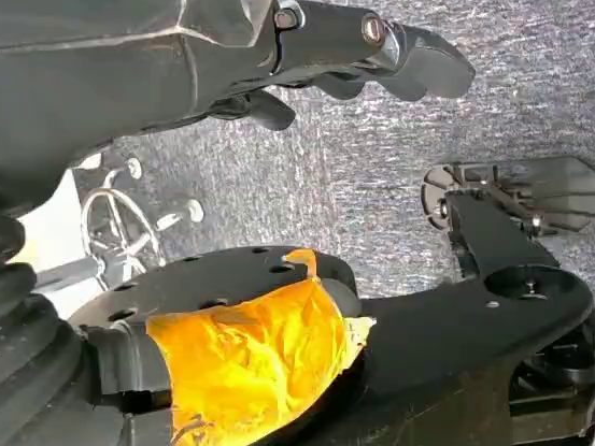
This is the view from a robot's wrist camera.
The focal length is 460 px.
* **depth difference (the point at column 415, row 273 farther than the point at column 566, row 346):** 492 mm.
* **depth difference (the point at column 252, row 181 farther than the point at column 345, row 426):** 700 mm.
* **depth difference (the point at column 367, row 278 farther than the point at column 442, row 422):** 596 mm.
